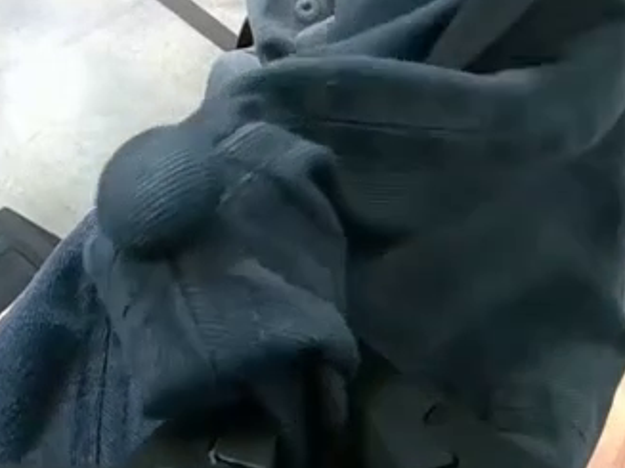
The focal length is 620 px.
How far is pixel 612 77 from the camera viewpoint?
11.5 cm

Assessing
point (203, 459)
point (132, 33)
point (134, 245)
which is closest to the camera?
point (203, 459)

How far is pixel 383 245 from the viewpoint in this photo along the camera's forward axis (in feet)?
0.36

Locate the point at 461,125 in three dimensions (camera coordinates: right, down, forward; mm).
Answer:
(24, -17, 103)

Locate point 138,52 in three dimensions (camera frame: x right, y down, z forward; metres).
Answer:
(-0.447, -0.466, 1.555)

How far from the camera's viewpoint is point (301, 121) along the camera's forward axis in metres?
0.10

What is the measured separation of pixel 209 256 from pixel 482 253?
0.06 meters

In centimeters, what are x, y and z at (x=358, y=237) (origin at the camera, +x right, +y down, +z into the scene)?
(0.7, 0.1, 10.6)

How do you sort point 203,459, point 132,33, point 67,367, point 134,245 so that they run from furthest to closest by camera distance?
point 132,33 → point 67,367 → point 134,245 → point 203,459

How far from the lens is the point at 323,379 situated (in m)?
0.08

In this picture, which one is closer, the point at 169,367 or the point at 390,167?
the point at 169,367

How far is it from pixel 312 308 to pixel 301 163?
23 millimetres

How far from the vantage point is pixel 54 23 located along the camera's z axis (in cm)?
151.4

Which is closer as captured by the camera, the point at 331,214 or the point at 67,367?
the point at 331,214

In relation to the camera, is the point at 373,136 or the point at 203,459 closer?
the point at 203,459

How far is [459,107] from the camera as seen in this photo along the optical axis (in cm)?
10.2

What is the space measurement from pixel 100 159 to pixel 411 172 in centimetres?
137.6

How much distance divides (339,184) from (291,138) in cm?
1.1

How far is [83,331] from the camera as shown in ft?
0.39

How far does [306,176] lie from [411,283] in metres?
0.03

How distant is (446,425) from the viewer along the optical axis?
7.0 cm

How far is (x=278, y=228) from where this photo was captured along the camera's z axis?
0.296ft
